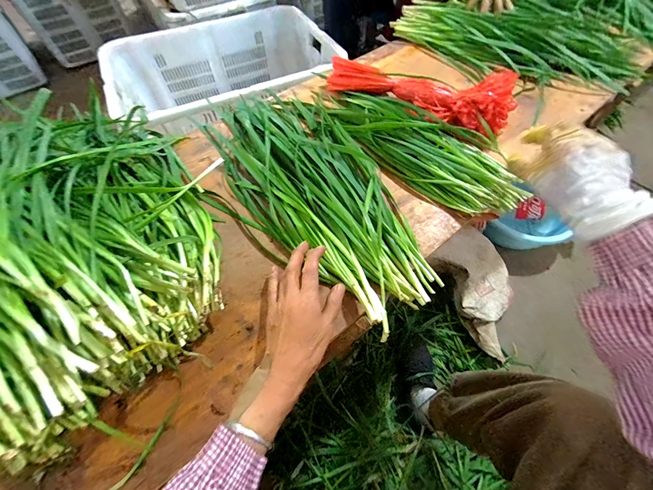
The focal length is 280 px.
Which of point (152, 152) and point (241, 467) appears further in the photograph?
point (152, 152)

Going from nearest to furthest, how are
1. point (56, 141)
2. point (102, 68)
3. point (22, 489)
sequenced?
point (22, 489), point (56, 141), point (102, 68)

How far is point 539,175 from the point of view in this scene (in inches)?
11.85

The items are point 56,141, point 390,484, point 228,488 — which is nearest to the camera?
point 228,488

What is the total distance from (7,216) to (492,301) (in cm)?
88.0

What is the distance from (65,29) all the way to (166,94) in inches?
29.17

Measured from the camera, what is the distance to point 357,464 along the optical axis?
1.927 ft

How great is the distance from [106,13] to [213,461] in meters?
1.94

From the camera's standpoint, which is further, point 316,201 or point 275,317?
point 316,201

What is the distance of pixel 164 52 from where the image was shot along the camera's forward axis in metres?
0.95

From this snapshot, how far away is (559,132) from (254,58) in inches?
43.85

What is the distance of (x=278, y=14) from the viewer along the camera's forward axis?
0.99 meters

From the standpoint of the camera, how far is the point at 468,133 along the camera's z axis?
0.45 meters

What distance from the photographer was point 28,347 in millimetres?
216

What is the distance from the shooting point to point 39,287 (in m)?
0.22

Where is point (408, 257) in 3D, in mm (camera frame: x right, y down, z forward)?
(109, 17, 372)

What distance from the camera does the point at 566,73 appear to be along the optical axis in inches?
22.59

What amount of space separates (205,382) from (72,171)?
28.5cm

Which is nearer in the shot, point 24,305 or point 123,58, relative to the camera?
point 24,305

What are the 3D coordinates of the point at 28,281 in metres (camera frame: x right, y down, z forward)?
(-0.234, 0.029, 0.220)

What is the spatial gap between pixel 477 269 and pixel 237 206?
2.108 ft

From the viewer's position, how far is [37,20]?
1.22 m

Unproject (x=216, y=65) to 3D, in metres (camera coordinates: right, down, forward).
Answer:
(-0.406, -0.662, 1.035)
